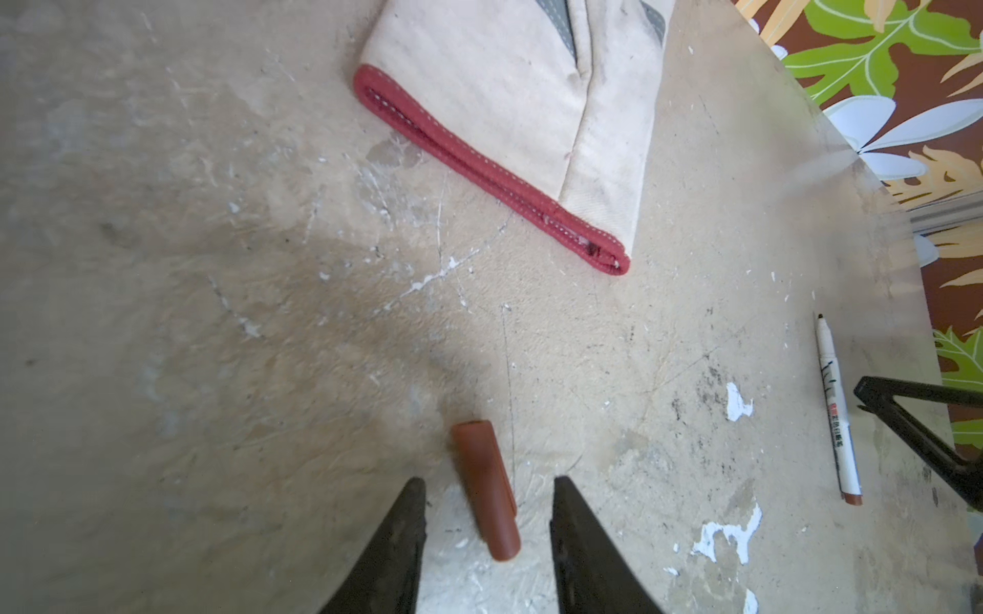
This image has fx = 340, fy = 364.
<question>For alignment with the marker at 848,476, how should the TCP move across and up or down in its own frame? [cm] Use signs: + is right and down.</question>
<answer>26, 13</answer>
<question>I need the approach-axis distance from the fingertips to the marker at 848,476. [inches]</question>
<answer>4</answer>
